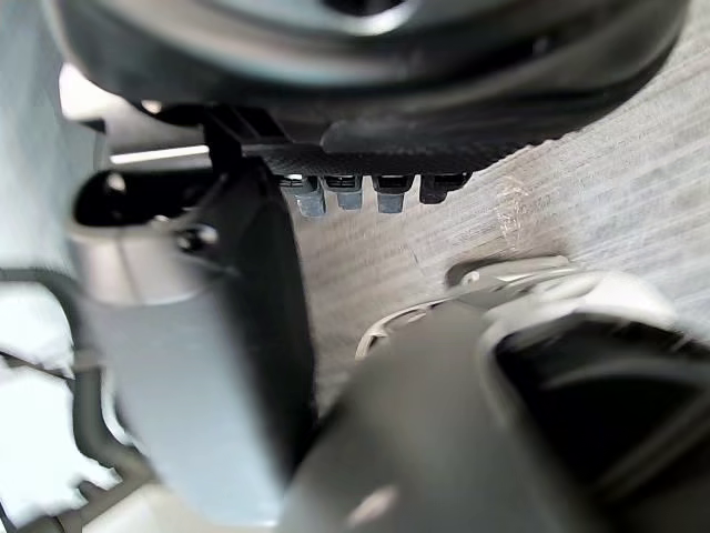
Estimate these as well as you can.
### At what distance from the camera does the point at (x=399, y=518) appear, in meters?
Approximately 0.061m.

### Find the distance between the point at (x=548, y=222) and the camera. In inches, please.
Maybe 23.3in.

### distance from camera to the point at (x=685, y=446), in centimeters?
Approximately 4.5cm.

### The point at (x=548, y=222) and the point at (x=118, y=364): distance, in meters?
Roughly 0.661m in a straight line.

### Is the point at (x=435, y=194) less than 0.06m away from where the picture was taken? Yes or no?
no

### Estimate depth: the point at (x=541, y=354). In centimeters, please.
Its depth is about 6.8cm.

